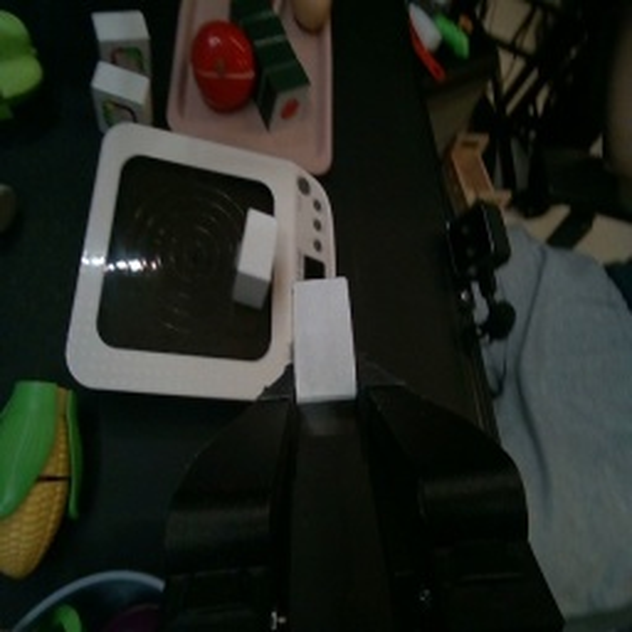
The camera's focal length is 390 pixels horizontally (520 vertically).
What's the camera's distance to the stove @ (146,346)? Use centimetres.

24.1 cm.

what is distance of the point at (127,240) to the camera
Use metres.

0.254 m.

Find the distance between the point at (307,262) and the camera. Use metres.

0.293 m.

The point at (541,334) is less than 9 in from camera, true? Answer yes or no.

No.

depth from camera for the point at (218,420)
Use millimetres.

271 mm.

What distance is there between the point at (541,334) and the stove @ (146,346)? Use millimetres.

446 mm.

